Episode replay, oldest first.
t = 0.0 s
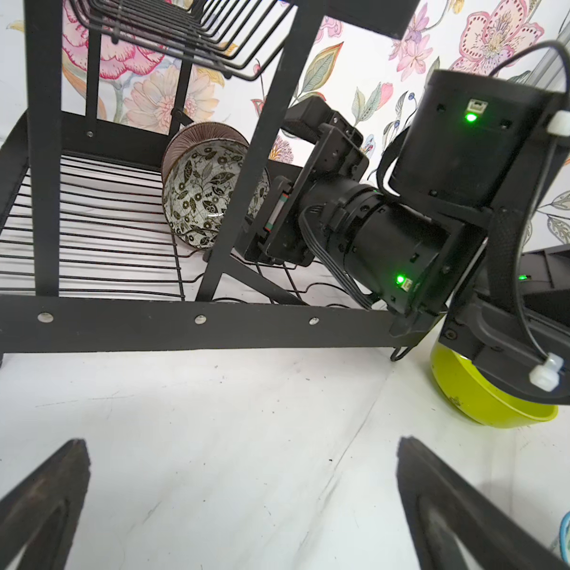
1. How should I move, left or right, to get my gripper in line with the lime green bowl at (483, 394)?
right
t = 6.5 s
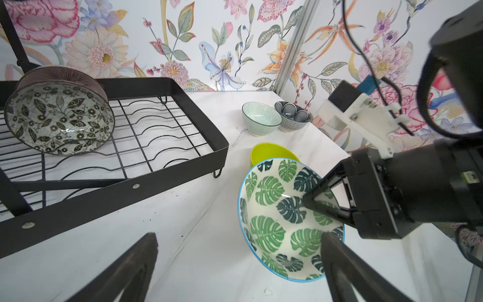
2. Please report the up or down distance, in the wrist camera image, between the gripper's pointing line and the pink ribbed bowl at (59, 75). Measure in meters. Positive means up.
0.064
